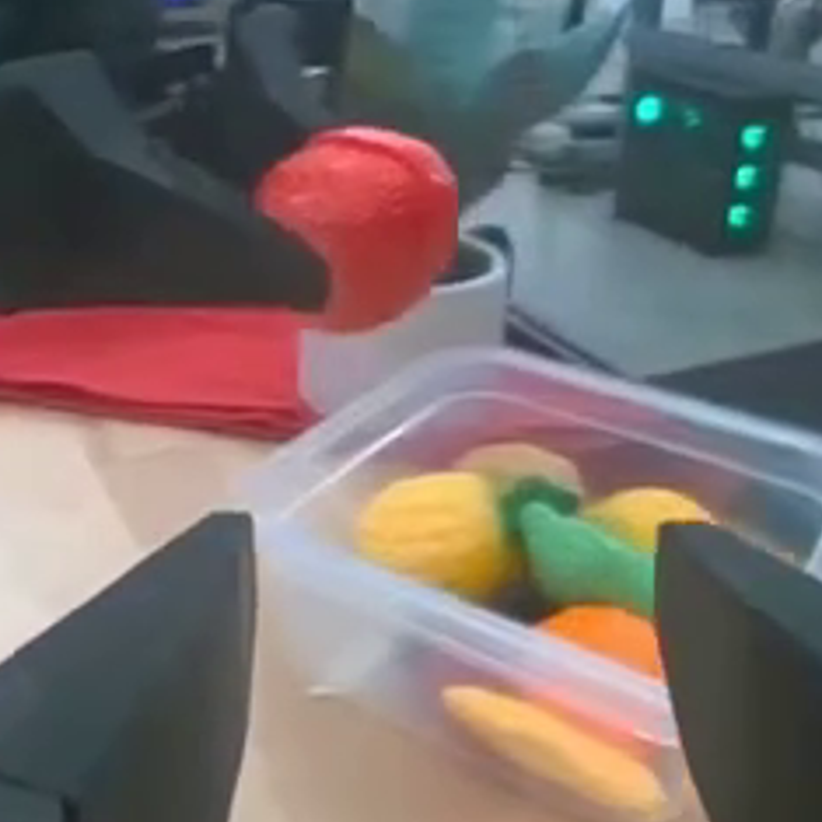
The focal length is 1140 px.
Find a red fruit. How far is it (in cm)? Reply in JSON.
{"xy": [358, 190], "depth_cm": 24.2}
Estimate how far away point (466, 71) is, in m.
0.543
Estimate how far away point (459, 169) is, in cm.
50.4
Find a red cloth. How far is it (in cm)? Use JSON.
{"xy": [162, 365], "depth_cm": 58.4}
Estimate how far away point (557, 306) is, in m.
3.002
